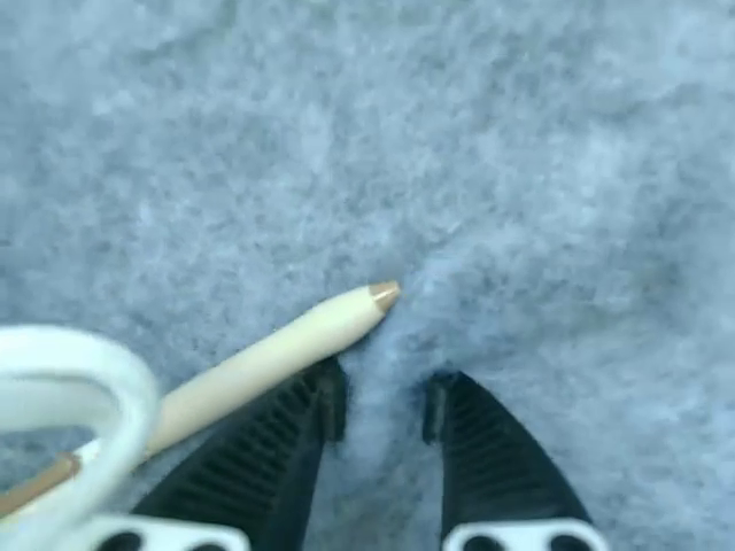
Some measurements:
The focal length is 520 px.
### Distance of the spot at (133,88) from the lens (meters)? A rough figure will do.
0.10

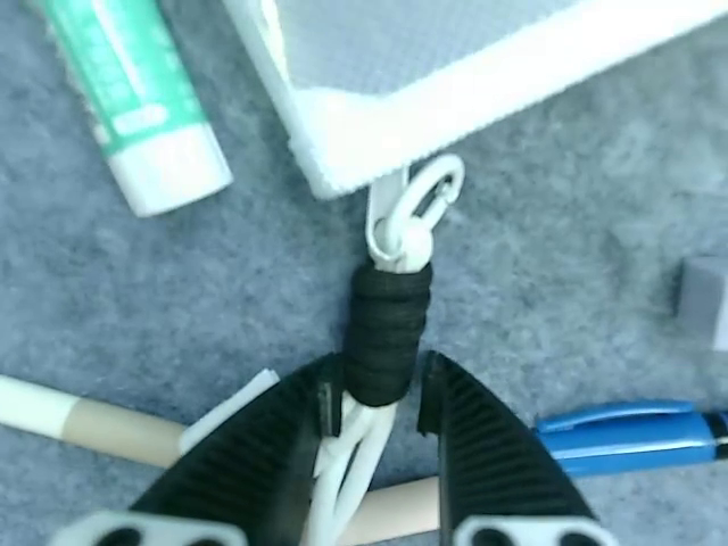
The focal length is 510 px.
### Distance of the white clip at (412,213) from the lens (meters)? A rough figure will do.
0.11

